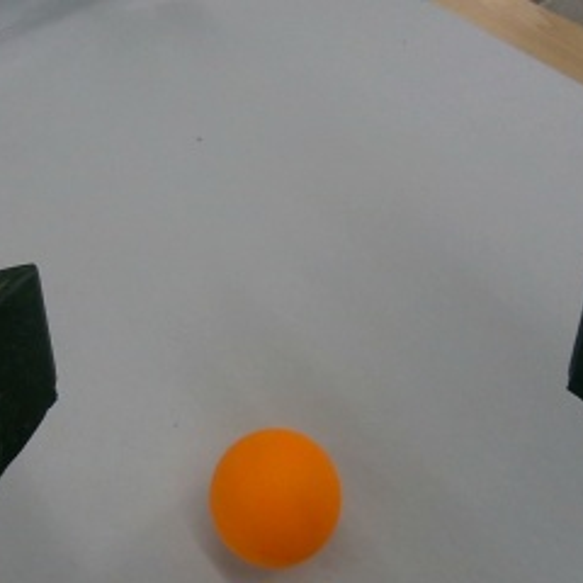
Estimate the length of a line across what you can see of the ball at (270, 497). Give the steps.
Physical span ≈ 3.9 cm
Edge pixels: (207, 497), (341, 497)
Span in the image = 341 − 207 = 134 px
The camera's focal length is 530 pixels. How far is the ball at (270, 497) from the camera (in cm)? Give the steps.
Depth = focal length × physical span ÷ span in the image = 530 × 3.9 ÷ 134 = 15.4 cm
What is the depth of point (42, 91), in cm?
29.0
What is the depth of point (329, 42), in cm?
32.7
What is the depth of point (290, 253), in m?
0.24
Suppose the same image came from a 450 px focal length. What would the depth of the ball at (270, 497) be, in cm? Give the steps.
Depth = focal length × physical span ÷ span in the image = 450 × 3.9 ÷ 134 = 13.1 cm
